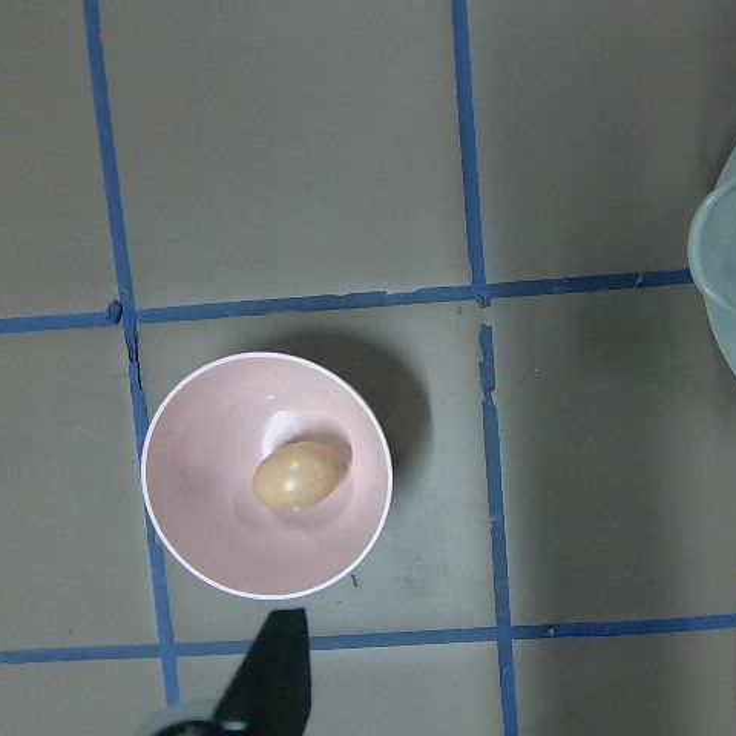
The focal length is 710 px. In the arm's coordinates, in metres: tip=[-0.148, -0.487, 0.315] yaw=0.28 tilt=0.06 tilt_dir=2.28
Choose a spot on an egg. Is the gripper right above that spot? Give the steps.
Egg: at (299, 474)
Going straight down, the gripper lands at: (500, 428)
Offset right in the image ≈ -0.127 m
Offset up in the image ≈ -0.022 m
Image right, in the arm's axes = (cos(yaw), sin(yaw)) = (cos(0.28), sin(0.28)) = (0.961, 0.276)
Image up, in the arm's axes = (-sin(yaw), cos(yaw)) = (-0.276, 0.961)
Move = offset right × image right + offset up × image up = -0.127 × (0.961, 0.276) + (-0.022) × (-0.276, 0.961) = (-0.116, -0.056) m
Goal = tip + move = (-0.148, -0.487) + (-0.116, -0.056) = (-0.264, -0.543) m
Distance to move = √((-0.116)² + (-0.056)²) = 0.129 m
Lined up (within 0.02 m)? 0.129 ≥ 0.02, so no
